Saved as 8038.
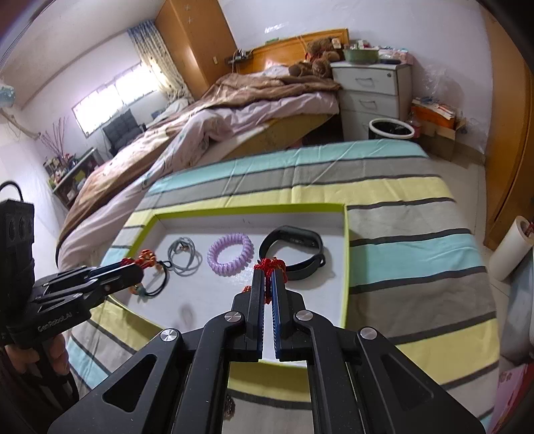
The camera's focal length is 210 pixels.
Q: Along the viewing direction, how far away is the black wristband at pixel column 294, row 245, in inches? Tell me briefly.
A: About 8.4 inches from the camera.
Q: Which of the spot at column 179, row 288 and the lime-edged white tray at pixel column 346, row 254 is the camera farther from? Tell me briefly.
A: My answer is the spot at column 179, row 288.
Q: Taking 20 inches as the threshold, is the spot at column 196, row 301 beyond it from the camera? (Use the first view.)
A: no
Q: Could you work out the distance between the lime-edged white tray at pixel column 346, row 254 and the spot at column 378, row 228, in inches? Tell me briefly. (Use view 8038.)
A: 2.8 inches
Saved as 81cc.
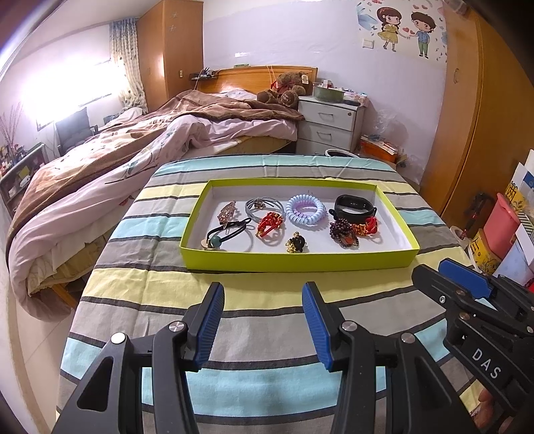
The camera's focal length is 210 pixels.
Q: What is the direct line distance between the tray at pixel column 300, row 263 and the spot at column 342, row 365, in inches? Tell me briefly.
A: roughly 5.6 inches
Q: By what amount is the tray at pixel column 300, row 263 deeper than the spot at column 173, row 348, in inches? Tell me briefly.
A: 5.6 inches, approximately.
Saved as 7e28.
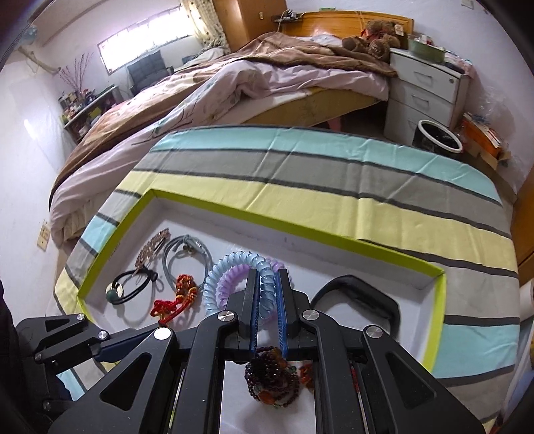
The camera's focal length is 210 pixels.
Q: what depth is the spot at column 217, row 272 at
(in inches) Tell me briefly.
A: I'd say 5.3 inches.
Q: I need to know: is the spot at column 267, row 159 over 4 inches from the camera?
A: yes
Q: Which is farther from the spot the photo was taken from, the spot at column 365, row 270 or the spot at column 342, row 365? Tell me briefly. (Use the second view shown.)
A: That's the spot at column 365, row 270.
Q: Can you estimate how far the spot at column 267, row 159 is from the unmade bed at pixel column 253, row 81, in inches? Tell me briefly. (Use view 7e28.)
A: Around 22.0 inches, point to point.
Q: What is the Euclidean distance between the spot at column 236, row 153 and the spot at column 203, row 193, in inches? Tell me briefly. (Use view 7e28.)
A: Roughly 2.8 inches in a straight line.
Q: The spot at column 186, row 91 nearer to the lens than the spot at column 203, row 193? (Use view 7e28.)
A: no
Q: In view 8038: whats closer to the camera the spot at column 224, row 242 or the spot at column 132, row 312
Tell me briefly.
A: The spot at column 132, row 312 is nearer.
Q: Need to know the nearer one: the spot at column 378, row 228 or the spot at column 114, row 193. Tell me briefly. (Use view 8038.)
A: The spot at column 378, row 228 is closer to the camera.
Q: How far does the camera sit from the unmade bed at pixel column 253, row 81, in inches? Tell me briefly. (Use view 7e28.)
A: 23.4 inches from the camera.
